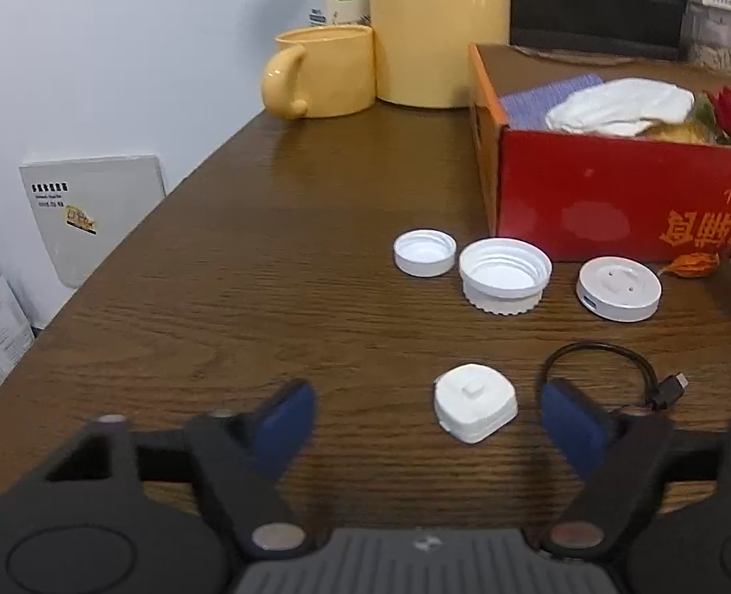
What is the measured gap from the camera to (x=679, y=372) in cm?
17.8

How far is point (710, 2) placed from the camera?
1.290 feet

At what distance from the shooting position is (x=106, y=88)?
796 millimetres

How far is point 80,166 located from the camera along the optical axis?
904mm

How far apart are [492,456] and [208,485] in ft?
0.364

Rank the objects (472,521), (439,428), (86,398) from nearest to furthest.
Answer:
(472,521), (439,428), (86,398)

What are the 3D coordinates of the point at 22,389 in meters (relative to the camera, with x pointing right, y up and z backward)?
(-0.165, -0.046, -0.201)

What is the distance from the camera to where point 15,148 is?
0.923 m

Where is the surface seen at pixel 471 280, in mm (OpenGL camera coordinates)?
(45, 7, -216)

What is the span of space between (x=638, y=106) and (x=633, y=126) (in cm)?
2.0

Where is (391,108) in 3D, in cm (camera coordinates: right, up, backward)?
(2.3, 18.0, -46.6)

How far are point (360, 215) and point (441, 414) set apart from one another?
16.0cm

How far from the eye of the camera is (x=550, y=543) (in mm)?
59

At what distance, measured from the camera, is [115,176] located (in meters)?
0.901

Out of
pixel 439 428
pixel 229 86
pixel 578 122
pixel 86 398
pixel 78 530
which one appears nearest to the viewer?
pixel 78 530

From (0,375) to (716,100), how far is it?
1.504 meters

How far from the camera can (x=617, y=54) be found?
1.639ft

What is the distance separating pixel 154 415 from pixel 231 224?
150mm

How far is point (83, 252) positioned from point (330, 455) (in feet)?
3.581

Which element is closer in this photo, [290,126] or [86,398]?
[86,398]

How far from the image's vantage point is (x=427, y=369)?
19.8cm

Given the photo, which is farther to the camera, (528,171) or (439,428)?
(528,171)

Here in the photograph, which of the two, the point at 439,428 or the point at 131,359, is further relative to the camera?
the point at 131,359
